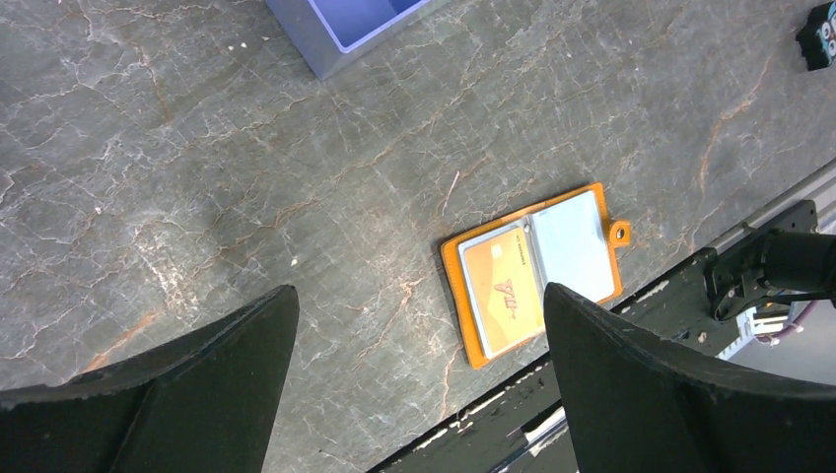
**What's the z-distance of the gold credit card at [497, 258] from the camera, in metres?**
0.320 metres

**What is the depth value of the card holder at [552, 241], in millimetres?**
343 millimetres

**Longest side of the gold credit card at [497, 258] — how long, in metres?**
0.088 metres

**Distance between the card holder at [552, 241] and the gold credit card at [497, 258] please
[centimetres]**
5.5 centimetres

